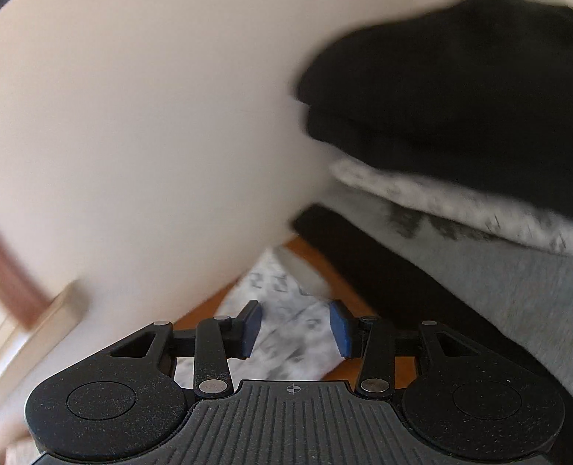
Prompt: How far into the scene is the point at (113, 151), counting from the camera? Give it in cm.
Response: Approximately 20.5 centimetres.

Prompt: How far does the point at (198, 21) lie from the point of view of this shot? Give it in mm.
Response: Roughly 195 millimetres.

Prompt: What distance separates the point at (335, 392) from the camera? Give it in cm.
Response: 5.2 centimetres from the camera.

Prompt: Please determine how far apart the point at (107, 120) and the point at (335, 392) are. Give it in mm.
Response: Looks like 263 millimetres.

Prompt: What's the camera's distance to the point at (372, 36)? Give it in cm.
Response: It's roughly 16.6 centimetres from the lens.

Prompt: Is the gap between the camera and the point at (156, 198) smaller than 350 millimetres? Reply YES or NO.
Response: YES

